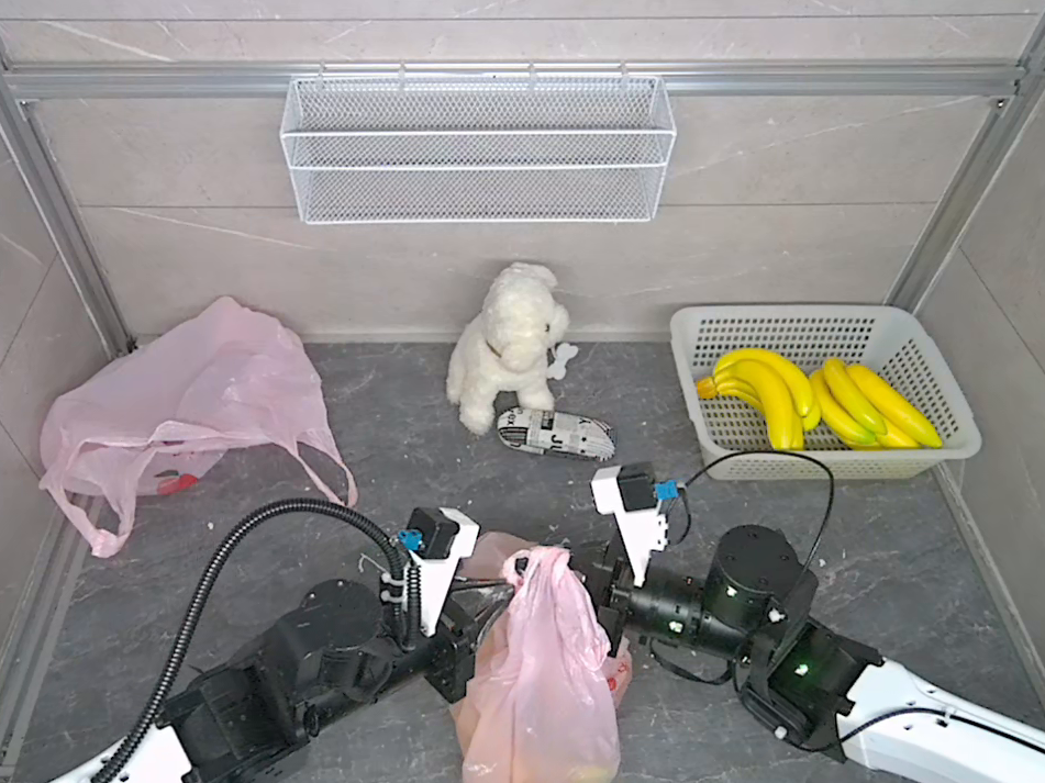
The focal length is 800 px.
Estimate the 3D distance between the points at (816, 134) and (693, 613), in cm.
68.6
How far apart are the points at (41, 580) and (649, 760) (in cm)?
77.9
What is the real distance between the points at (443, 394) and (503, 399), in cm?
8.7
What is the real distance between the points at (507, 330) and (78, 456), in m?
0.52
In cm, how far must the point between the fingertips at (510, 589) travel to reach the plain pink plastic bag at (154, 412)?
56.7
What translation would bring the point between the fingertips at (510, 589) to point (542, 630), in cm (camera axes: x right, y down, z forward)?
2.4, 2.7, -3.4
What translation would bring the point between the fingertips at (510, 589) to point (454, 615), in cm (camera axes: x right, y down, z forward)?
-4.8, 0.3, -7.8
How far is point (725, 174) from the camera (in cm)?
105.7
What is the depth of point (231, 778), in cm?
51.5
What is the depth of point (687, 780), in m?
0.83
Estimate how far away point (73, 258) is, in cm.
111.5
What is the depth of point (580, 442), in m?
1.06
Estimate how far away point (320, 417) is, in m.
1.08
